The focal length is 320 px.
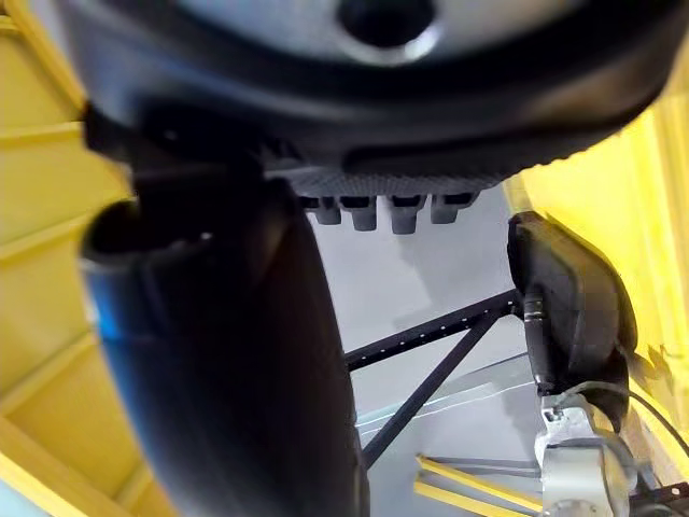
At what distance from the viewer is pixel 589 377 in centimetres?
30.6

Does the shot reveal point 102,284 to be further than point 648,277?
No

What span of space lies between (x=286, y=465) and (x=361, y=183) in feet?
0.19

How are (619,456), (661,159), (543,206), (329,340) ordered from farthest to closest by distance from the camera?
1. (543,206)
2. (619,456)
3. (661,159)
4. (329,340)

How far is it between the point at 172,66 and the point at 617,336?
406 mm

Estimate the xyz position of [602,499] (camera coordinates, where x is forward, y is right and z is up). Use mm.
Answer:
(241, 188, -176)

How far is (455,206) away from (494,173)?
0.06m

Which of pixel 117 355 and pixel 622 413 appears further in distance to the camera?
pixel 622 413

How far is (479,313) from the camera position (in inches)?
29.94

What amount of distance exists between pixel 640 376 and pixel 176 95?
420mm

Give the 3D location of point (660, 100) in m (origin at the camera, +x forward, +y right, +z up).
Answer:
(0.159, 0.154, 0.082)

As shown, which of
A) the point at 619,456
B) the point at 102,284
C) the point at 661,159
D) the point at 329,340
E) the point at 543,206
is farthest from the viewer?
the point at 543,206

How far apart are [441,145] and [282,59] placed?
0.03 meters

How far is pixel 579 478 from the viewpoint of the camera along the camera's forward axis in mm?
248

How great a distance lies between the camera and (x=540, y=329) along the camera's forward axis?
0.34 m

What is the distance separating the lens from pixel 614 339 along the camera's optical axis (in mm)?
289

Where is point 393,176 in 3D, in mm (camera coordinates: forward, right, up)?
(64, 8, 17)

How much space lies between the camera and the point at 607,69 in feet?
0.16

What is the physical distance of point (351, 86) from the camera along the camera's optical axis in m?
0.05

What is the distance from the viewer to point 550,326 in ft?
1.10

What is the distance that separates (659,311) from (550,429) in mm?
130

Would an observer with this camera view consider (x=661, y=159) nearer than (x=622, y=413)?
Yes

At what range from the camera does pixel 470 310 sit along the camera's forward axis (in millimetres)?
760
